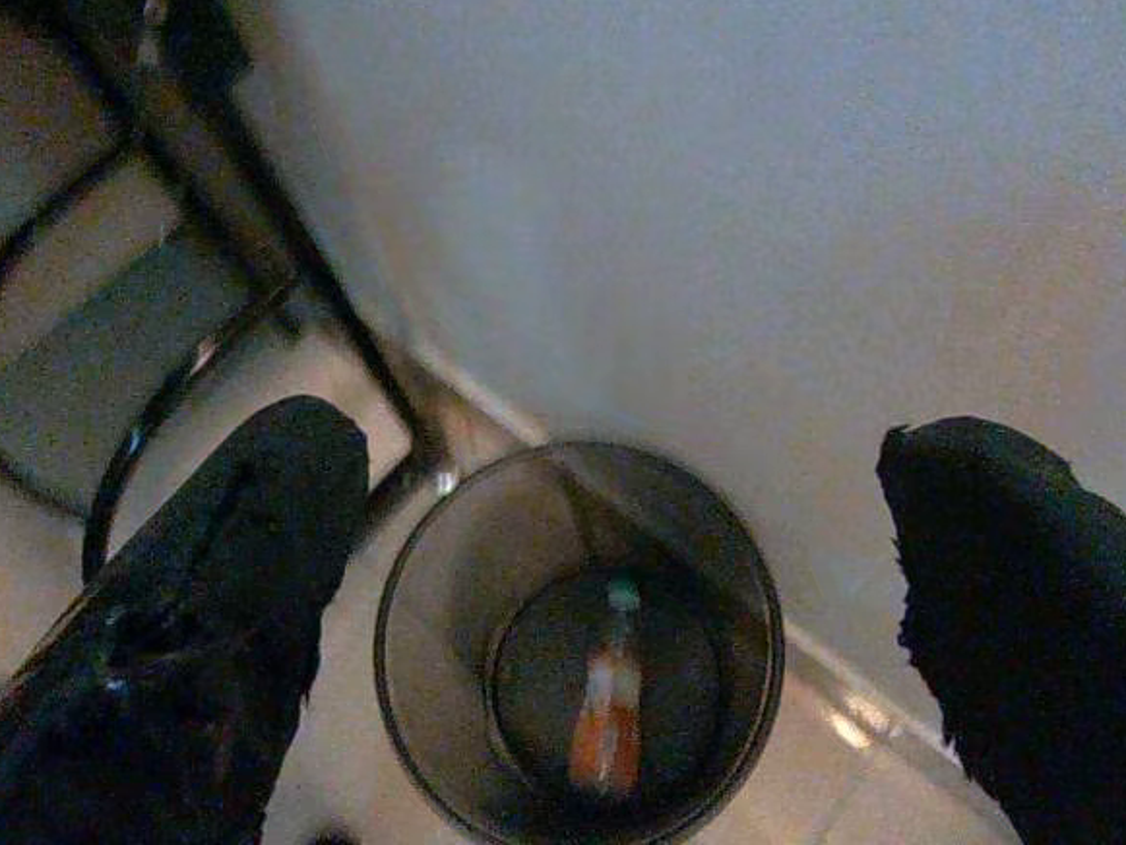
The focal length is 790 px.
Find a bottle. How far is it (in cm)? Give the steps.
Pixel: (605, 756)
Edge pixels: (601, 795), (619, 579)
Span in pixels = √((619 − 601)² + (795 − 579)²) = 217 px
Physical span ≈ 16.6 cm
Distance from the camera = focal length × physical span / span in pixels = 790 × 16.6 / 217 = 60.4 cm
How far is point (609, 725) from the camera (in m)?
0.619
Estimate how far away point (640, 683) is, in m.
0.637
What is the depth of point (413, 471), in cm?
77.3
